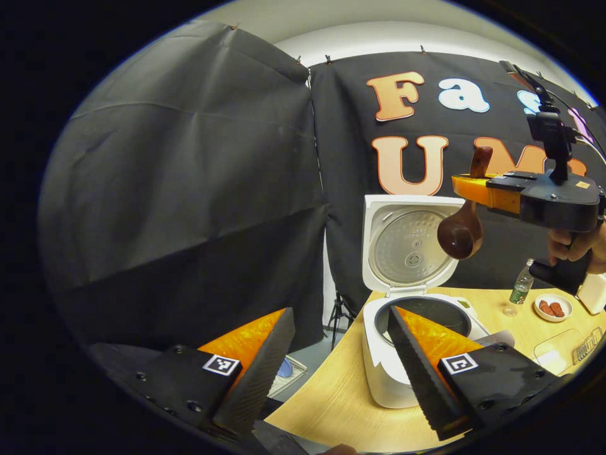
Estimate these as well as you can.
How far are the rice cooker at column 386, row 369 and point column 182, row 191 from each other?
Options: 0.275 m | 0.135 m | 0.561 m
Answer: 0.561 m
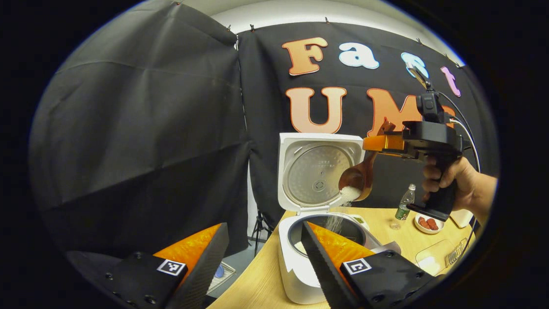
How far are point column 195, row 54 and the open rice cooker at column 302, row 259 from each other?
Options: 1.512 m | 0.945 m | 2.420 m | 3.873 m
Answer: 0.945 m
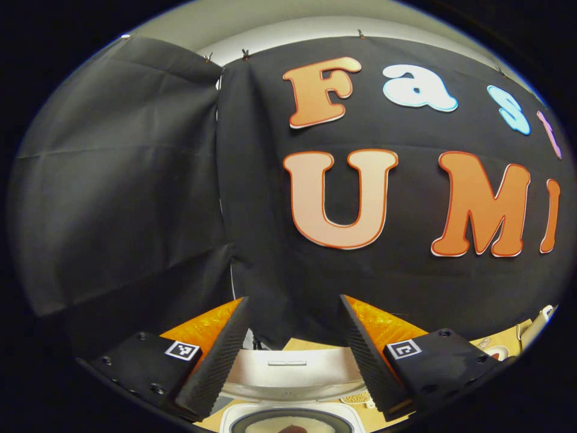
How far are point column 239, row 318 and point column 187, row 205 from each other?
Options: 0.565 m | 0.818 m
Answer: 0.565 m
